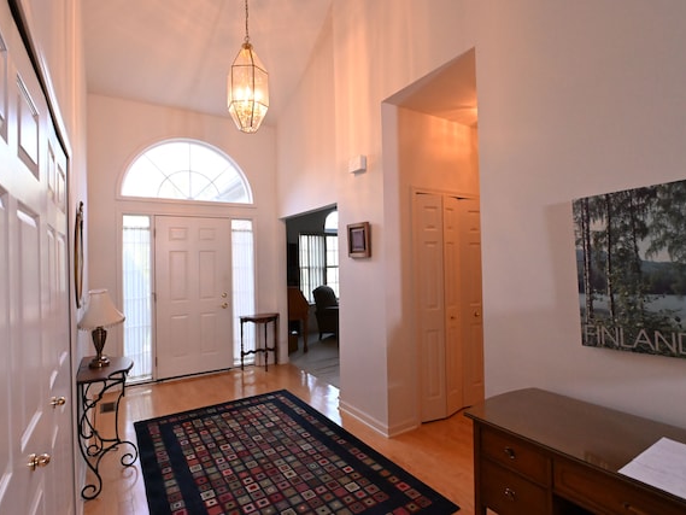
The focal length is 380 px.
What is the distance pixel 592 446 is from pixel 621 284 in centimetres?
69

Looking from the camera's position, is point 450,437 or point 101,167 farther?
point 101,167

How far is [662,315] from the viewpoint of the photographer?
5.03 ft

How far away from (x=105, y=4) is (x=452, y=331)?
426 centimetres

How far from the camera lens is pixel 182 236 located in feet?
15.5

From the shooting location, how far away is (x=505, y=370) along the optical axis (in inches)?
85.6

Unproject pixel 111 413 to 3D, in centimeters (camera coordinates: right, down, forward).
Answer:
(-224, 150, 364)

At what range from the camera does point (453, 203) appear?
356cm

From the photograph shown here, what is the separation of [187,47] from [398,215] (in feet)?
9.47

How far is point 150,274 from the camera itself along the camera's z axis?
15.0ft

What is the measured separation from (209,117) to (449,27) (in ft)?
11.3

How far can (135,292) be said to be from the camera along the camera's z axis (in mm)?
4480

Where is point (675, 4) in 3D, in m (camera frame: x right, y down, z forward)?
(1.29, -0.98, 1.51)

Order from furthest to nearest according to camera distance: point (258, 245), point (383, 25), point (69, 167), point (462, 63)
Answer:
point (258, 245) > point (383, 25) > point (462, 63) > point (69, 167)

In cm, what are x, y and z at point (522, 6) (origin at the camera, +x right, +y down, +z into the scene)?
(96, -134, 206)

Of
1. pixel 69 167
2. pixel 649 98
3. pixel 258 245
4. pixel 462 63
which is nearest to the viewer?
pixel 649 98

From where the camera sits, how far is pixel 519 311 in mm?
2105

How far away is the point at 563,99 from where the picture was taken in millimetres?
1883

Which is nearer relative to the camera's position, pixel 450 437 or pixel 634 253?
pixel 634 253

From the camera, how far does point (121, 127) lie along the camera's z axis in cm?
438

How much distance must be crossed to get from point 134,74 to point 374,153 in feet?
9.49

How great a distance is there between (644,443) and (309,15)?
427cm
